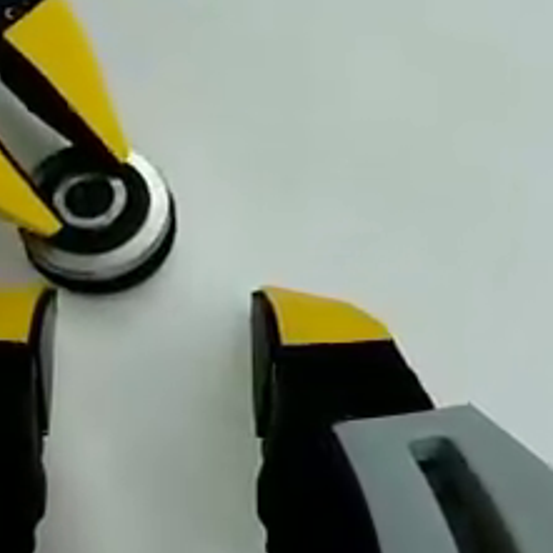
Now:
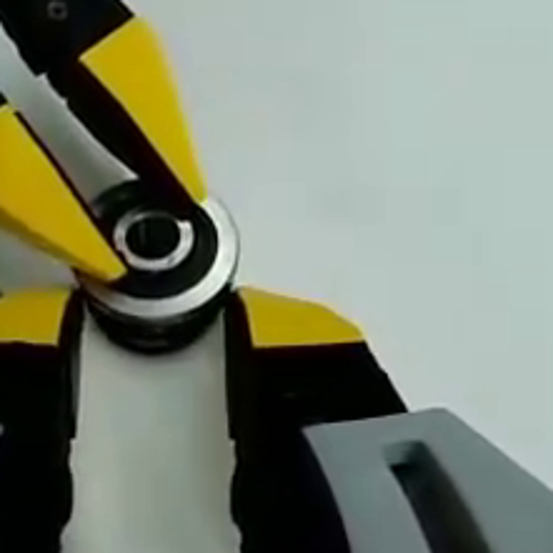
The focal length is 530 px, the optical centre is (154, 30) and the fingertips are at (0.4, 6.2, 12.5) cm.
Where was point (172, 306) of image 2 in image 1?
[111, 259]
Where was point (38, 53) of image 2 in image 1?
out of view
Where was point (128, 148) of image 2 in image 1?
[58, 117]
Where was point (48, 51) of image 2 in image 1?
out of view
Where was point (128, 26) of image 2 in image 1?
[47, 1]
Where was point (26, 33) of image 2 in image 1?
out of view
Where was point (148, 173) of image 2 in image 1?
[79, 139]
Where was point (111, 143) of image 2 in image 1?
[44, 114]
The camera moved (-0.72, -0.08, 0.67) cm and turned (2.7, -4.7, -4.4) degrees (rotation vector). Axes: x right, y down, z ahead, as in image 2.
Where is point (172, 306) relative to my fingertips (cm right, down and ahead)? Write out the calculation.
Same point in image 1: (111, 259)
Lens distortion: too large to triangulate
Depth ≈ 10.7 cm
Right of the camera ≈ 0.4 cm
Down from the camera ≈ 6.2 cm
Offset = (right, down, depth) − fingertips = (0.4, 6.2, 10.7) − (0.4, 6.2, 12.5) = (0.0, 0.0, -1.8) cm
If I closed now, would that point be between the fingertips? yes
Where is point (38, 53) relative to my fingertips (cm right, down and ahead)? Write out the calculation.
Same point in image 1: out of view, so can't triangulate
Depth ≈ 13.5 cm
Right of the camera = (x − centre x) × depth ÷ focal length = (38 − 154) × 13.5 ÷ 530 = -3.0 cm
Down from the camera = (y − centre y) × depth ÷ focal length = (53 − 30) × 13.5 ÷ 530 = 0.6 cm
Offset = (right, down, depth) − fingertips = (-3.0, 0.6, 13.5) − (0.4, 6.2, 12.5) = (-3.4, -5.6, 1.0) cm
If I closed now, would that point be between the fingertips? no
